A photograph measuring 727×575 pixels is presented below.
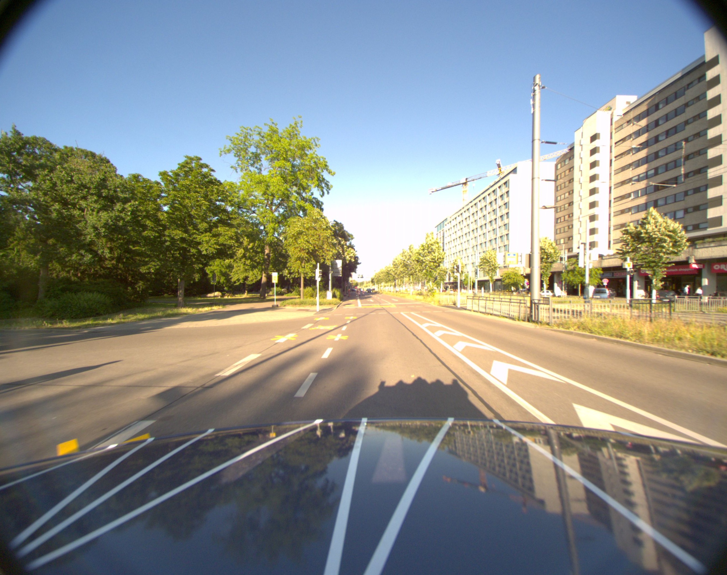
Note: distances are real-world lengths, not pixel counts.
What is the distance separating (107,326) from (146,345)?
6789 mm

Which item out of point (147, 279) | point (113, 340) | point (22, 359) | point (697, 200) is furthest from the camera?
point (697, 200)

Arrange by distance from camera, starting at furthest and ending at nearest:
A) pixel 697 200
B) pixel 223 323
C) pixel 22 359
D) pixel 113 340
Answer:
pixel 697 200
pixel 223 323
pixel 113 340
pixel 22 359

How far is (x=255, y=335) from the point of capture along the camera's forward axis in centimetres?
950

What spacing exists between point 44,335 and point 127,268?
12.9m

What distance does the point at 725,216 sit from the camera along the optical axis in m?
34.0

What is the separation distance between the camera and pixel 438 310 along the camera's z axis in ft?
58.7

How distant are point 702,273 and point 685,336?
124ft

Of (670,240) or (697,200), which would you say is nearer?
(670,240)

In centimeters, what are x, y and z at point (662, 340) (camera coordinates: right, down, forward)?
(726, 121, 622)

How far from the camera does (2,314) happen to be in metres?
13.4

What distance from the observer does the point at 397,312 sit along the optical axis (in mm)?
17438

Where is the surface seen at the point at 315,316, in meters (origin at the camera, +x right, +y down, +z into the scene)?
(-3.11, 1.63, 15.87)

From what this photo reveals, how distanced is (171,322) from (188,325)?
1.99 m

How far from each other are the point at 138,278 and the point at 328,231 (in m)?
16.7

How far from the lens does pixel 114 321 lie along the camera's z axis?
1281cm

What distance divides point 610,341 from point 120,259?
29100 mm

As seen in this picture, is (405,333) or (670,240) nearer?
(405,333)

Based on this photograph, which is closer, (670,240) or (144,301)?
(670,240)

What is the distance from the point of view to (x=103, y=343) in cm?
852

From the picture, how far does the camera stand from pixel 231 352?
6869mm

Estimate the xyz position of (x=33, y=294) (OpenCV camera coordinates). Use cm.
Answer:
(-1914, 24, 1476)

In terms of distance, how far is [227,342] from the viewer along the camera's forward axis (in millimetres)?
8143
